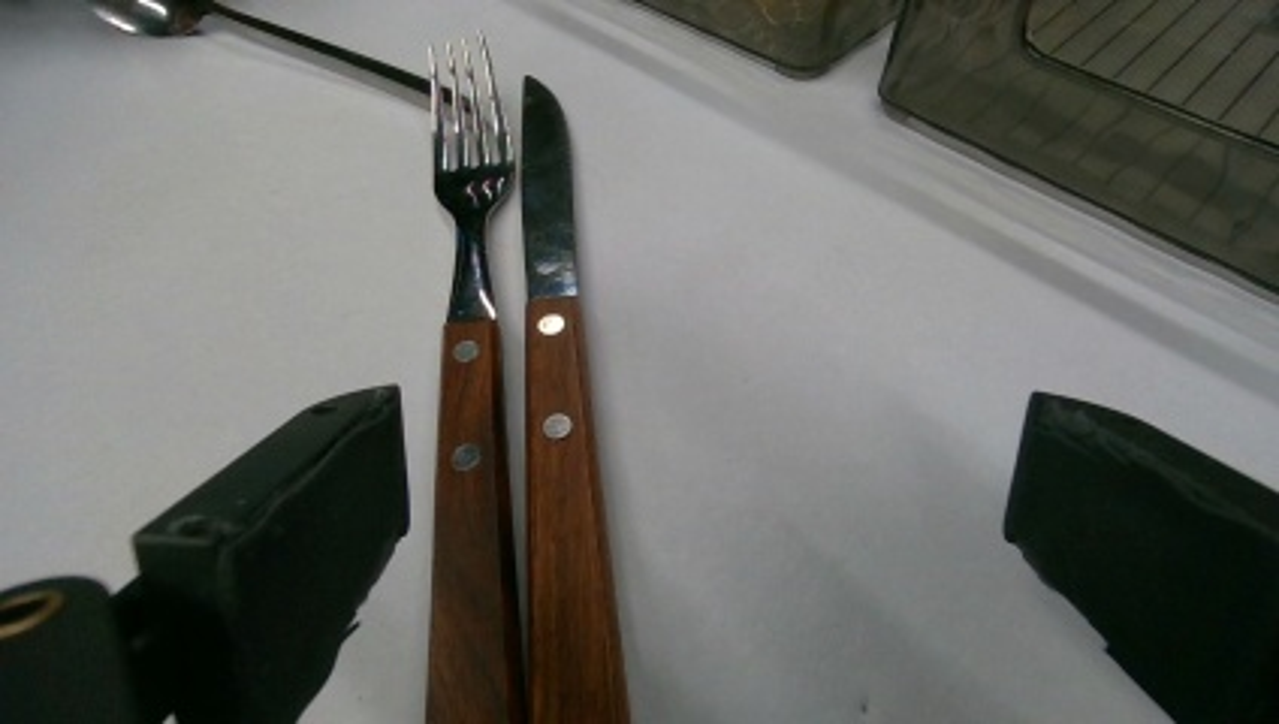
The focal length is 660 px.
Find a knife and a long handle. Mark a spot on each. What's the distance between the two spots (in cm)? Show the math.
Knife: at (574, 638), depth ≈ 10.8 cm
Long handle: at (478, 662), depth ≈ 10.8 cm
Offset across the image ≈ 1.6 cm
Depth offset = 10.8 - 10.8 = 0.0 cm
Distance = √(offset across the image² + depth offset²) = √(1.6² + 0.0²) = 1.6 cm
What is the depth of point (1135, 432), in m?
0.073
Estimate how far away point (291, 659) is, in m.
0.060
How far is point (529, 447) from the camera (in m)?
0.131
